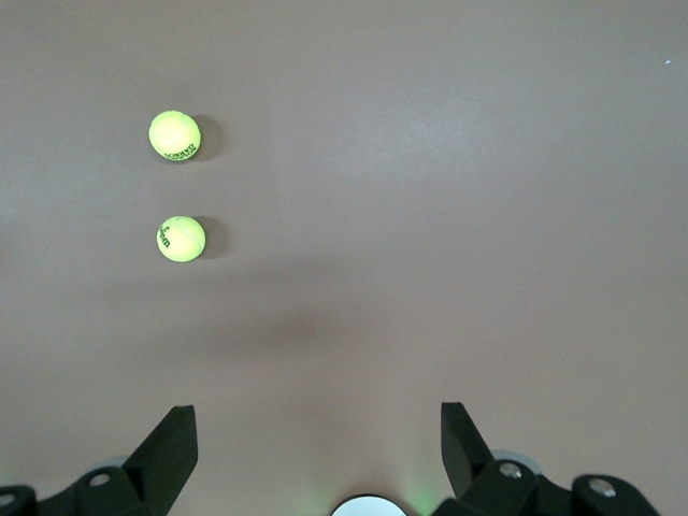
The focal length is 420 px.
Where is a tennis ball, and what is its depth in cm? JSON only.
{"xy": [173, 133], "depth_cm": 56.5}
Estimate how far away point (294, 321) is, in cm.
67.1
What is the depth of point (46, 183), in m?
0.64
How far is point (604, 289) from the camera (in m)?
0.66
